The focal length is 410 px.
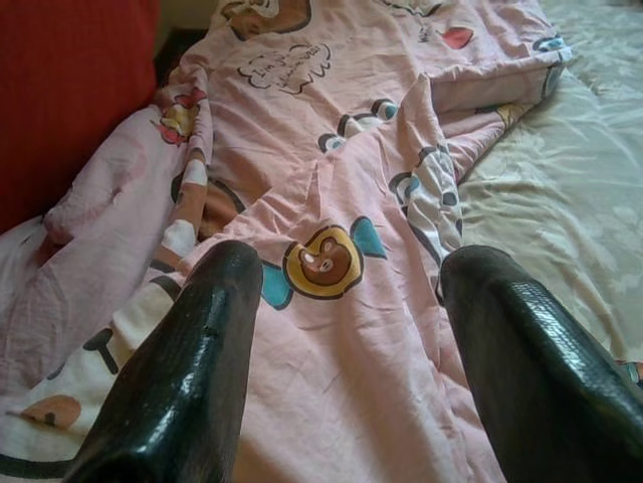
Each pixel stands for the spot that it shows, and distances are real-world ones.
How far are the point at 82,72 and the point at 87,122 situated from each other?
0.189 feet

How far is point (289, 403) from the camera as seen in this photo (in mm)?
283

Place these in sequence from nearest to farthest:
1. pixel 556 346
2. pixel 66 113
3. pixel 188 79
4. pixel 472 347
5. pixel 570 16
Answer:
pixel 556 346 → pixel 472 347 → pixel 66 113 → pixel 188 79 → pixel 570 16

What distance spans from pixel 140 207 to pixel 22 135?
0.111 m

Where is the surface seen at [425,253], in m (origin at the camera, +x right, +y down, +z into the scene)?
(0.105, 0.011, 0.400)

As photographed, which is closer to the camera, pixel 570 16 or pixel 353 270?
pixel 353 270

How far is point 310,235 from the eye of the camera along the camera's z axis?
36.8cm

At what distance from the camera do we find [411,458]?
28.3cm

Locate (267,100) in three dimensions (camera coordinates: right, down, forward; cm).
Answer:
(-7.6, -20.5, 58.1)

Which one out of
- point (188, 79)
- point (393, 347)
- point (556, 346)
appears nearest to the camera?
point (556, 346)

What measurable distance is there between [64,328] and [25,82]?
0.661ft

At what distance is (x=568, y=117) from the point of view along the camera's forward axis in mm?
633

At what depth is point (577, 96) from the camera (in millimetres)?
674

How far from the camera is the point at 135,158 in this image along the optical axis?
0.439 meters

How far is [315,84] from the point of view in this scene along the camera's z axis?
2.004ft

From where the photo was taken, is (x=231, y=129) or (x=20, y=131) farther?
(x=231, y=129)

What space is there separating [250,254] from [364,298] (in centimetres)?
24.7

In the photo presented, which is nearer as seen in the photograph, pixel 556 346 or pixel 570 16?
pixel 556 346

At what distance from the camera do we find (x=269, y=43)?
68.2 cm

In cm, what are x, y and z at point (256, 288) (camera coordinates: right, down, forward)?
(-1.6, 1.2, 10.1)

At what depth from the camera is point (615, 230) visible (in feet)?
1.606

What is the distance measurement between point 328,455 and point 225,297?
24.4cm

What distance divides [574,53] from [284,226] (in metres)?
0.734
